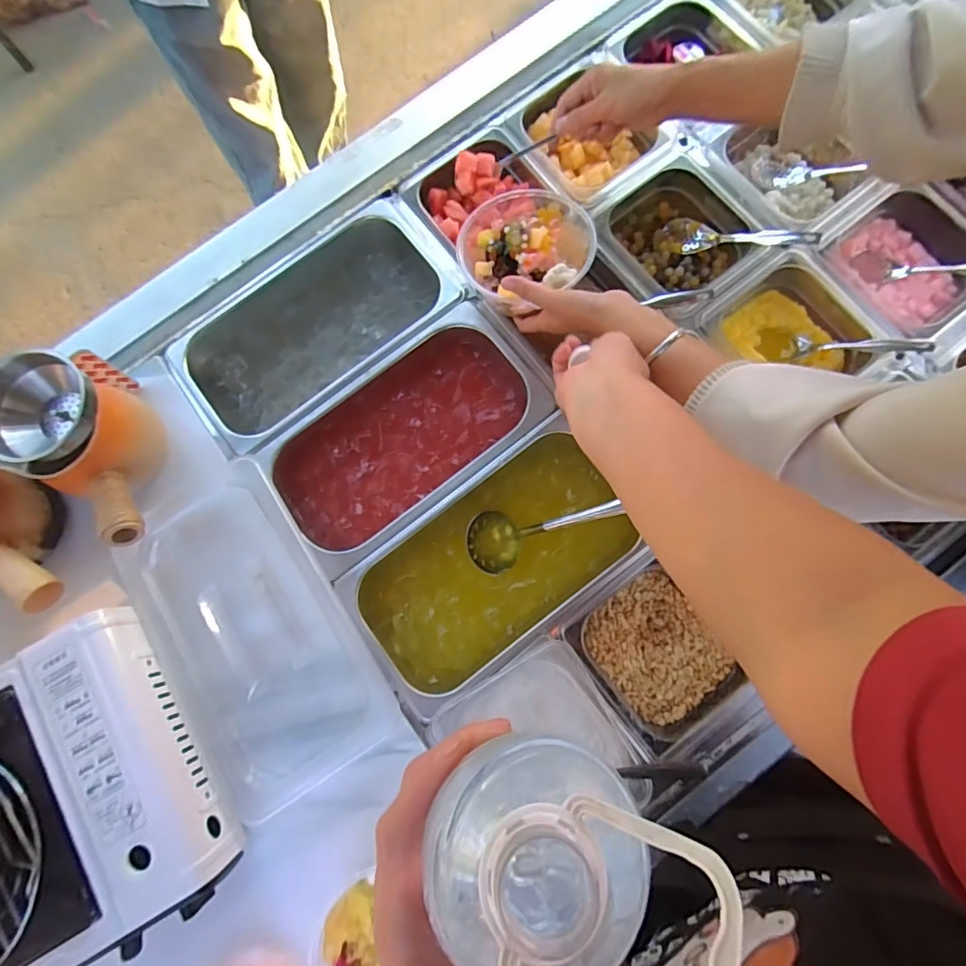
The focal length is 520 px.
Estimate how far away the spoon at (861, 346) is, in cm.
60.0
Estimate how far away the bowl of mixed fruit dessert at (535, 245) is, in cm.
58.6
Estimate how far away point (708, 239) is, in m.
0.617
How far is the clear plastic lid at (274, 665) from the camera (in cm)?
53.4
